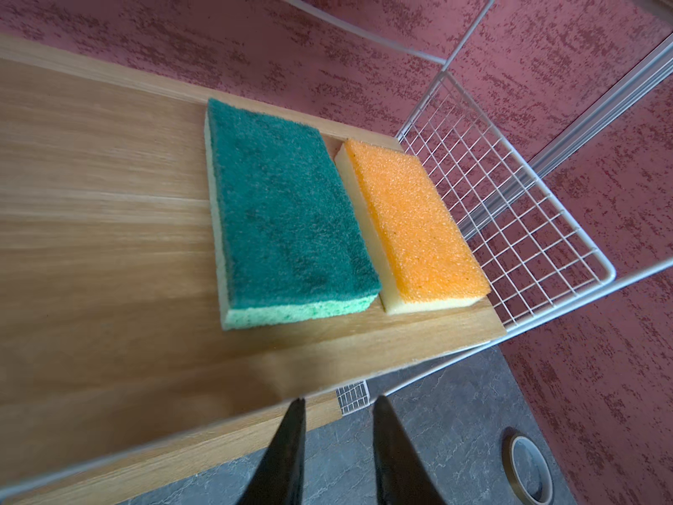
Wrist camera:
Query: How far away does the surface at 51,407 sit from the point where this was shot?
Result: 3.3 inches
Query: 2 inches — is the surface at 38,148 closer than that to the camera? True or false?
Result: false
Query: Any idea how far the surface at 88,429 is from the surface at 613,62?
Result: 27.5 inches
Query: distance from the surface at 51,407 to the surface at 38,148?
Result: 4.1 inches
Query: Any idea how far the surface at 168,354 is from the surface at 114,257?
Result: 1.7 inches
